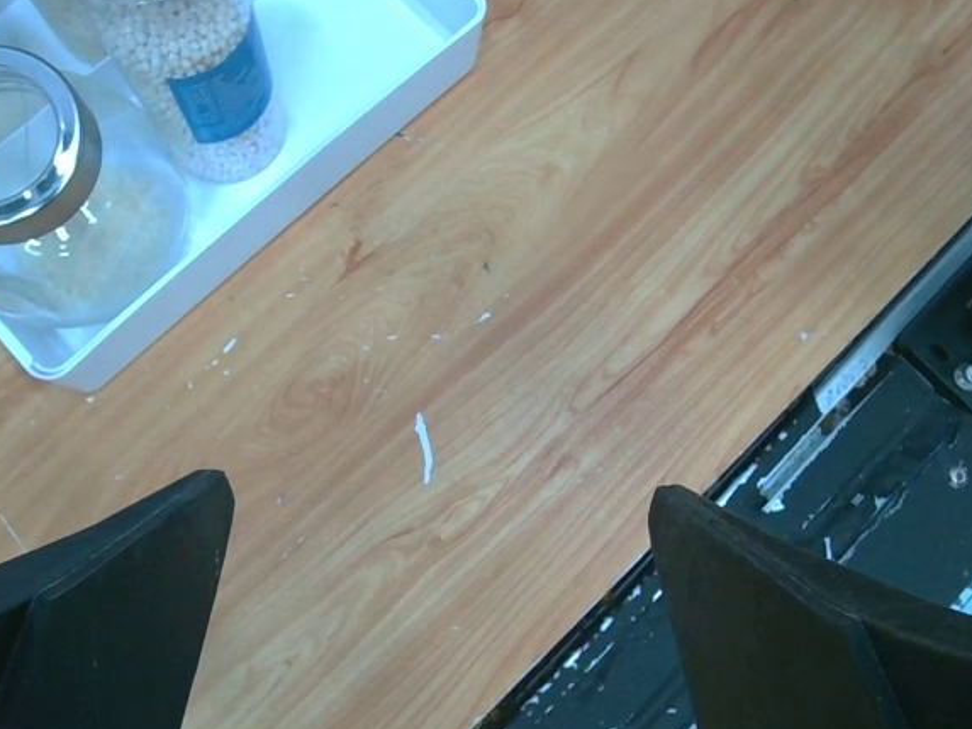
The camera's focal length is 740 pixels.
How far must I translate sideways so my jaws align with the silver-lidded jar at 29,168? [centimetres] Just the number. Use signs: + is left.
14.6

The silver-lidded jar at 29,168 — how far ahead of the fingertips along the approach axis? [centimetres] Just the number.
14.2

